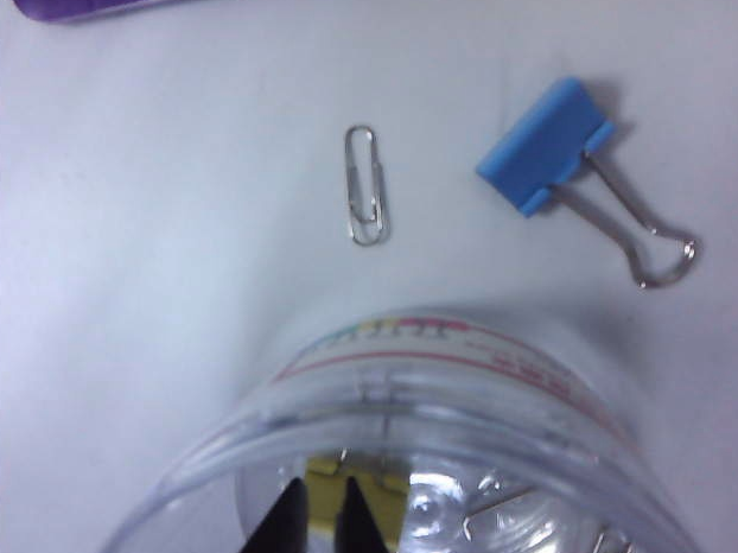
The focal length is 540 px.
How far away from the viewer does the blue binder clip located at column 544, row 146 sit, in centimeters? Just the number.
11.2
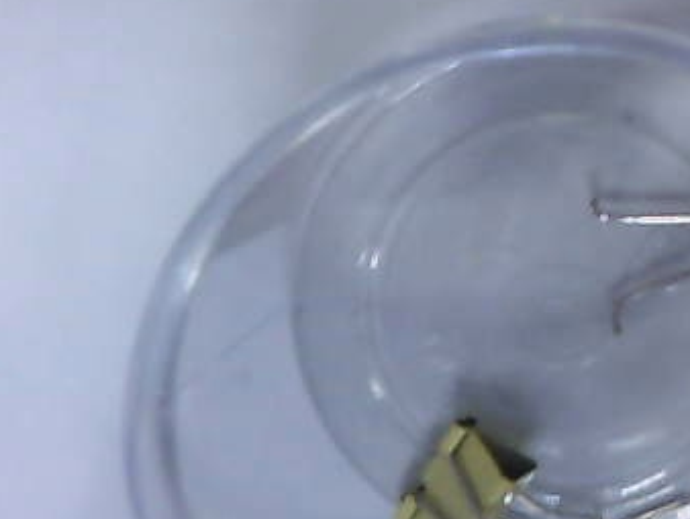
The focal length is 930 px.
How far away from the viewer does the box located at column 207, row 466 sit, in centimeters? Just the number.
18.7
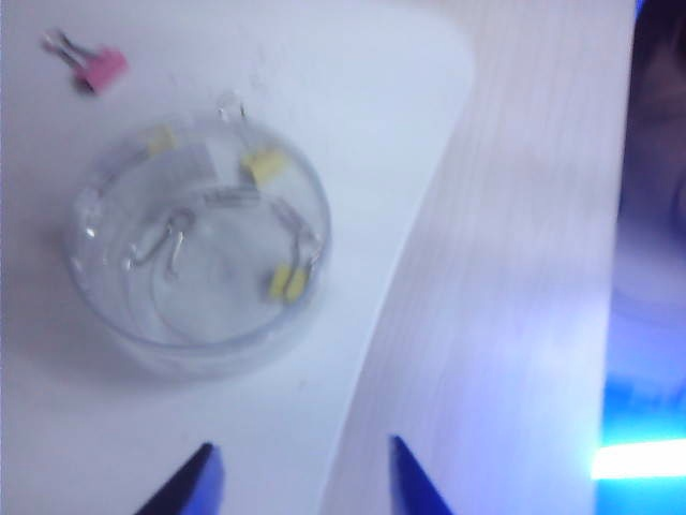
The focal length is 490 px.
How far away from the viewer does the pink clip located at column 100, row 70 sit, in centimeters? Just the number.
27.1
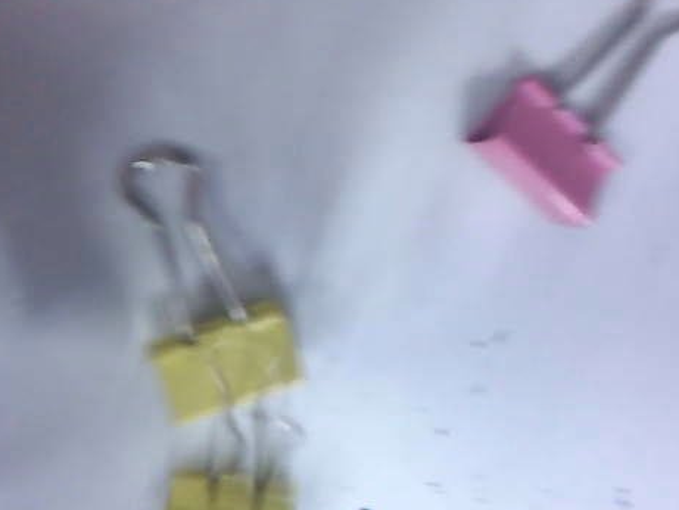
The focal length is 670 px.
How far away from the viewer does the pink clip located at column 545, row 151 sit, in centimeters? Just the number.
12.3
